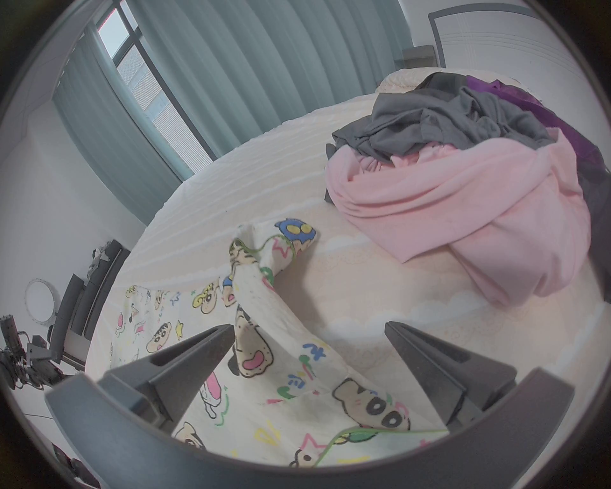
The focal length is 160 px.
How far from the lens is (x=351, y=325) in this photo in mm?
103

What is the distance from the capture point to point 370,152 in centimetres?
18.3

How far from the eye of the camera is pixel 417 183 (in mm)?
102

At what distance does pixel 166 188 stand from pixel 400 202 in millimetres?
2070

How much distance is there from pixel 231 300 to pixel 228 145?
149.3 cm

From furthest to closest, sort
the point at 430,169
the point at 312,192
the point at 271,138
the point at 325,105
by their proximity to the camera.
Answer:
the point at 325,105 > the point at 271,138 > the point at 312,192 > the point at 430,169

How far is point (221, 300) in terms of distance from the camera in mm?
148

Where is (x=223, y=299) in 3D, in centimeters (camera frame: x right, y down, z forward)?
(-8.0, 5.3, 14.6)

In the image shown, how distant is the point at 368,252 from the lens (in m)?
0.134

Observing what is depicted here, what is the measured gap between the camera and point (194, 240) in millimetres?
290

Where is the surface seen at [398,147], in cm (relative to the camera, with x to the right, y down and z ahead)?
(9.6, -9.9, 13.8)

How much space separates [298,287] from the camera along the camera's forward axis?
140 millimetres

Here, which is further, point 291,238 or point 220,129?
point 220,129

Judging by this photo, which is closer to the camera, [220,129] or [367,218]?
[367,218]

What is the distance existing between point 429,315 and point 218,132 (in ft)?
5.297

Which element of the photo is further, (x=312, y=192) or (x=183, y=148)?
(x=183, y=148)

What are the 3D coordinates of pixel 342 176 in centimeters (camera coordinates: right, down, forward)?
(3.5, -6.4, 14.6)

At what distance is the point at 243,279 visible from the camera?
11.5 cm

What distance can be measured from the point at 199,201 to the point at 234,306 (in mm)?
459

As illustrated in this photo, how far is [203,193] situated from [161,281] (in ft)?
1.173

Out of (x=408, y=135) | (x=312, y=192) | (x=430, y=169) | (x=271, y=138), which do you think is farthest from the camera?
(x=271, y=138)

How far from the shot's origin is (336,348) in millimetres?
98

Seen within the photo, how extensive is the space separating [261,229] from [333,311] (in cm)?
9.5
